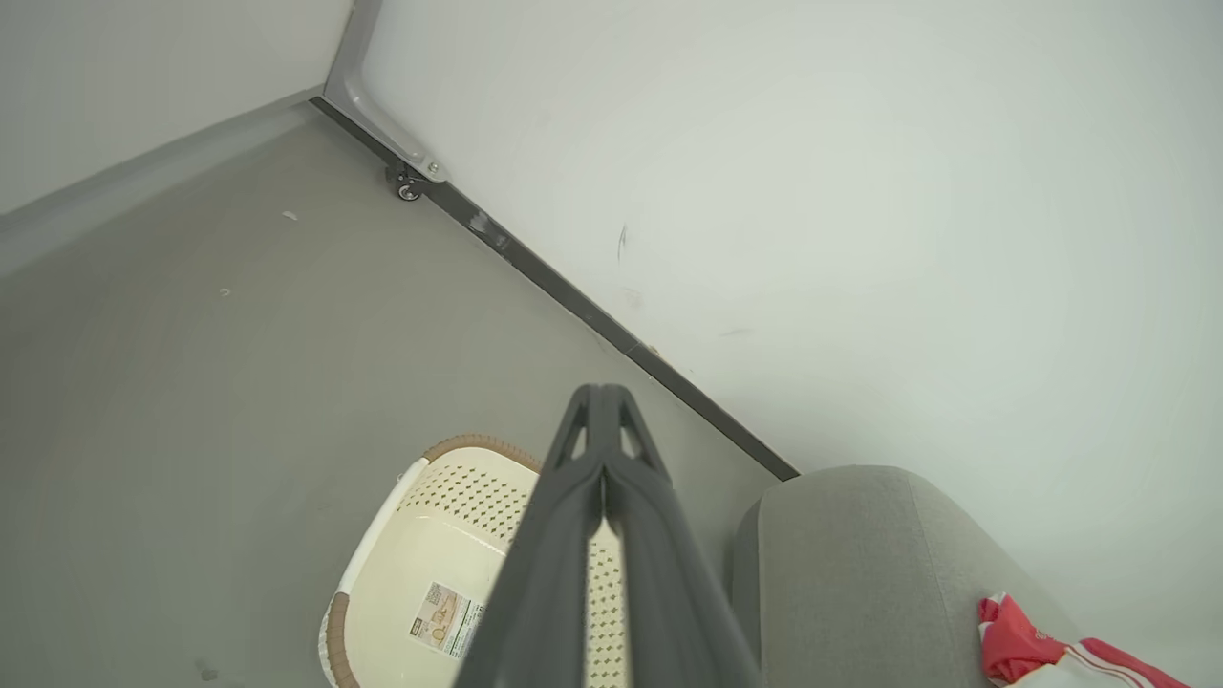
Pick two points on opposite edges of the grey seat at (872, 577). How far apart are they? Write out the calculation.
Actual size ≈ 40.7 cm
Endpoints: (734, 577), (1029, 577)
Size in the image = 1029 − 734 = 295 px
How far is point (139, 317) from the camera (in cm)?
46.8
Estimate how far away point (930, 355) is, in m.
0.821
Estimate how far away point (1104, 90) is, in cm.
53.8
